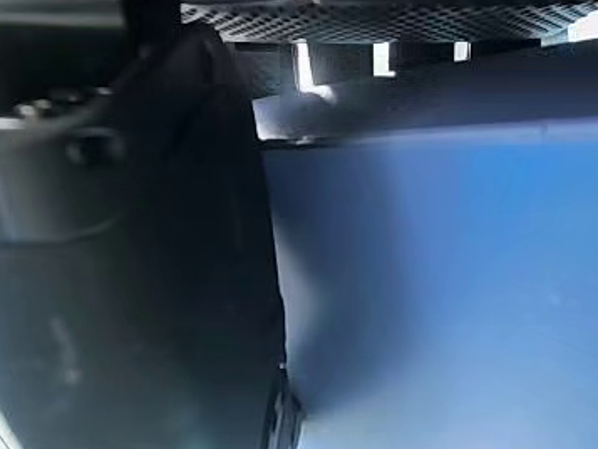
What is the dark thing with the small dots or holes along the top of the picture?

A mesh-like or perforated strip

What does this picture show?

A blurry close-up of a dark object on the left beside a large, smooth blue surface, with a dark mesh-like strip and small bright gaps along the top.

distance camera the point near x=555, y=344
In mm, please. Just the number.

56

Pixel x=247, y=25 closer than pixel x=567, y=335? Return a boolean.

False

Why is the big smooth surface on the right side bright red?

It isn't red; it's blue.

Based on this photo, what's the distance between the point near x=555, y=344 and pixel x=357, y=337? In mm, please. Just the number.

30

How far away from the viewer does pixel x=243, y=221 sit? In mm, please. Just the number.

71

